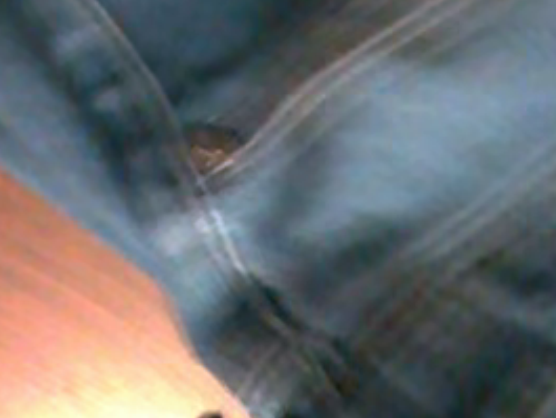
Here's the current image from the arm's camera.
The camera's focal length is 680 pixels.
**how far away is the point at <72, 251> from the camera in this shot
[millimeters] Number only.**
154

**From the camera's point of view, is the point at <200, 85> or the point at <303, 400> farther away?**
point at <303, 400>

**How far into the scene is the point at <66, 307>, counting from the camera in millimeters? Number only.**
158

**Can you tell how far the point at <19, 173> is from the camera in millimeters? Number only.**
141

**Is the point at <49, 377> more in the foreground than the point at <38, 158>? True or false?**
False

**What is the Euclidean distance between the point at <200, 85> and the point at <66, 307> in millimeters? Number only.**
62

